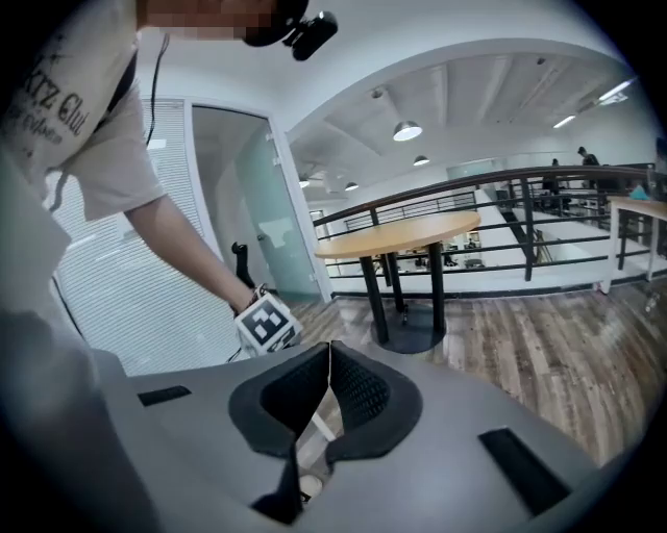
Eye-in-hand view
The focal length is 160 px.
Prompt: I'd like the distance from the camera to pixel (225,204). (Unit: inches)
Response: 100.0 inches.

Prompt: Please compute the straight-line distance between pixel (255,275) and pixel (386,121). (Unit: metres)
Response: 5.280 metres.

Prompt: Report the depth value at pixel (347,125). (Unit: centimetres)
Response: 351.0 centimetres.

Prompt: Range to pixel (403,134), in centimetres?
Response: 216.8 centimetres.

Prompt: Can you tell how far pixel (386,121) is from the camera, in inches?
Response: 136.7 inches.

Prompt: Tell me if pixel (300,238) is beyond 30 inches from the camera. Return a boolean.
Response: True

